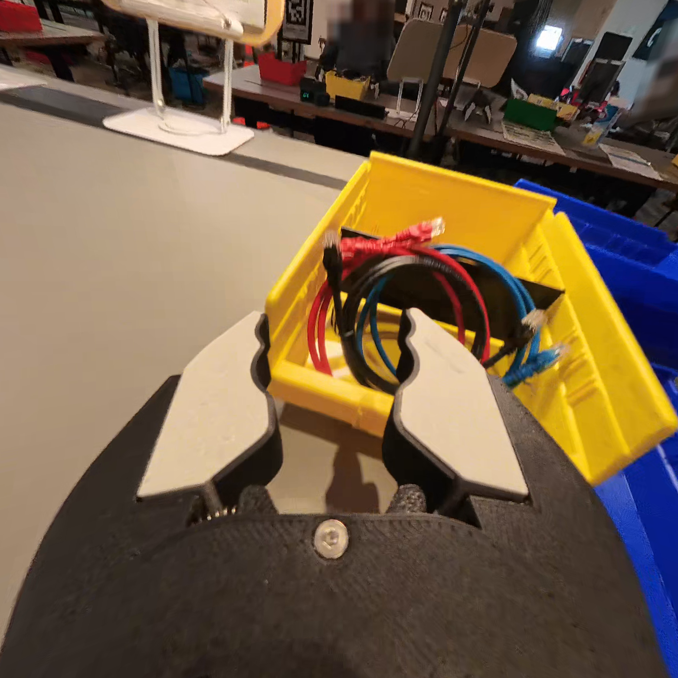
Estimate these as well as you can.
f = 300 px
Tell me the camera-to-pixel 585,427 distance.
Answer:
18.4 cm.
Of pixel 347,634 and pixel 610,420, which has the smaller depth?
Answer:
Pixel 347,634.
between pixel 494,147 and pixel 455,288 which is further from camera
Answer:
Pixel 494,147.
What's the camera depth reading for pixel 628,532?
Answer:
31.7 cm.
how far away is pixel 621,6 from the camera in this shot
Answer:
476.2 cm.
